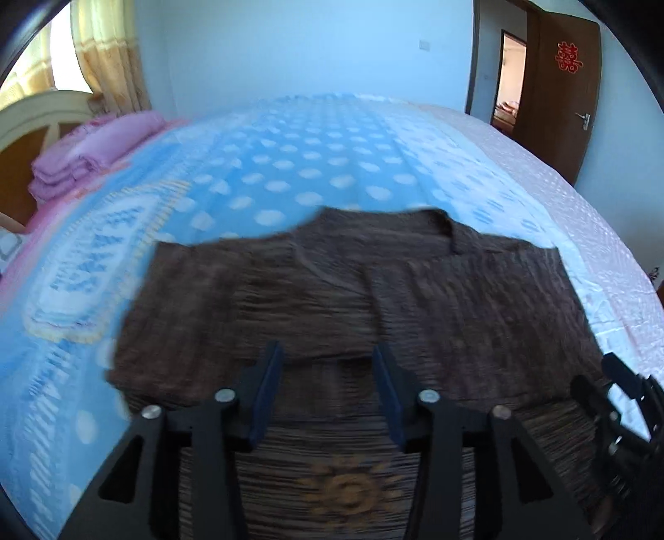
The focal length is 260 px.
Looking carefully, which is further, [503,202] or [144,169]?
[144,169]

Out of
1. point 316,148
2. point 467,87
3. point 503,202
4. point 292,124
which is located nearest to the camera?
point 503,202

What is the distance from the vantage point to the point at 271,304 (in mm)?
192

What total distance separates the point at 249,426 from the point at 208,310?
141mm

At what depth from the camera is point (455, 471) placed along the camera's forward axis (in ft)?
0.142

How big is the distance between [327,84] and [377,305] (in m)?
2.029

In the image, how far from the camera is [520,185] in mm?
359

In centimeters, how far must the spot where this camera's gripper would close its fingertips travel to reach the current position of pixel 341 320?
5.2

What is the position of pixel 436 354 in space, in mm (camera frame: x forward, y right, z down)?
(157, 77, 49)

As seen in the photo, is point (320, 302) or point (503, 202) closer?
point (320, 302)

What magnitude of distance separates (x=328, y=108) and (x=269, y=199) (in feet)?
2.076

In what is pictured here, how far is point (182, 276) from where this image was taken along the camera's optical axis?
0.209 metres

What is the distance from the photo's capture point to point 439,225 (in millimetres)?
238

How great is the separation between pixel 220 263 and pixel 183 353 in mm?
92

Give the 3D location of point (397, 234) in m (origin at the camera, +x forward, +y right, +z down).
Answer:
(0.232, 0.070, -0.046)

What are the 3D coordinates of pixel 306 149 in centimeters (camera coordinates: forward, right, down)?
(41.4, -3.2, -24.1)

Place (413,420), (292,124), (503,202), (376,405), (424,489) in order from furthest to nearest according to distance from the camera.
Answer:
1. (292,124)
2. (503,202)
3. (376,405)
4. (413,420)
5. (424,489)

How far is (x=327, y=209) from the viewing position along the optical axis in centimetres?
25.6

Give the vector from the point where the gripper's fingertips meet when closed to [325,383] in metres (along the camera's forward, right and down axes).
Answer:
(0.020, 0.001, 0.028)

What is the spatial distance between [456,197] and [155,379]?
0.386 m

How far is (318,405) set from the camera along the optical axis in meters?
0.141

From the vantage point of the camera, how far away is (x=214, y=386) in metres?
0.147

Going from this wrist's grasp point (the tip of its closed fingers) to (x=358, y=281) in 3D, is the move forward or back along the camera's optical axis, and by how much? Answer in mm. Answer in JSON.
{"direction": "forward", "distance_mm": 72}

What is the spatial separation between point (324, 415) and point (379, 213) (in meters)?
0.207

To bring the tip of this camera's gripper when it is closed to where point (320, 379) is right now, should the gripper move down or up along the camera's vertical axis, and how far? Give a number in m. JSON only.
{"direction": "down", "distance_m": 0.026}

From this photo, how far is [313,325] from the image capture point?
17.9 centimetres

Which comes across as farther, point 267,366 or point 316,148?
point 316,148
